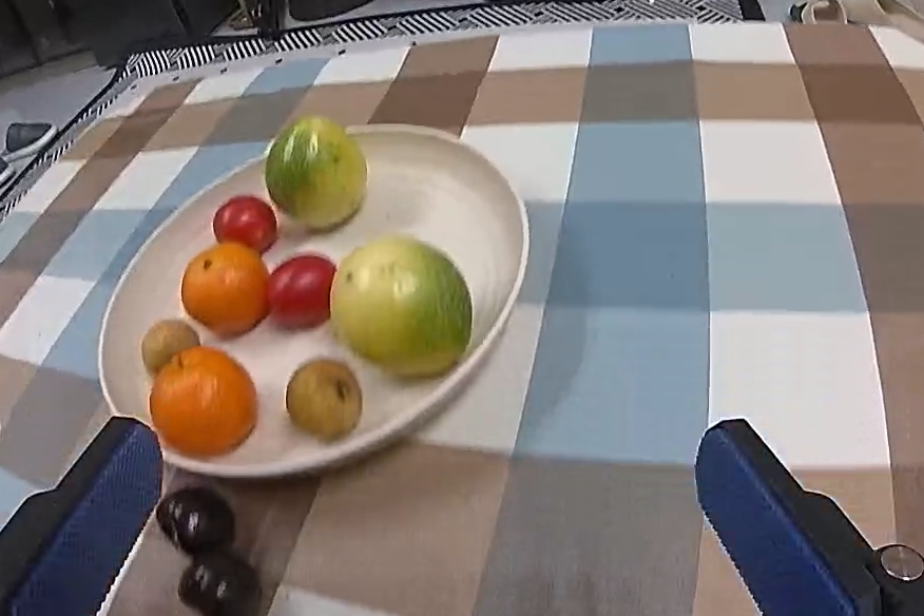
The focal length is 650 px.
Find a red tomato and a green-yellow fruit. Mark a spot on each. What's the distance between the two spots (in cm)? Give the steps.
Red tomato: pixel (302, 282), depth ≈ 25.8 cm
Green-yellow fruit: pixel (401, 310), depth ≈ 21.2 cm
Offset in the image plane ≈ 4.3 cm
Depth offset = 25.8 − 21.2 = 4.6 cm
Distance = √(offset in the image plane² + depth offset²) = √(4.3² + 4.6²) = 6.3 cm
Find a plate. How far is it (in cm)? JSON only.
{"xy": [437, 191], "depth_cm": 31.2}
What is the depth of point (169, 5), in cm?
192.3
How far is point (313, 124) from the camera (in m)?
0.294
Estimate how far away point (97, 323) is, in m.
0.320
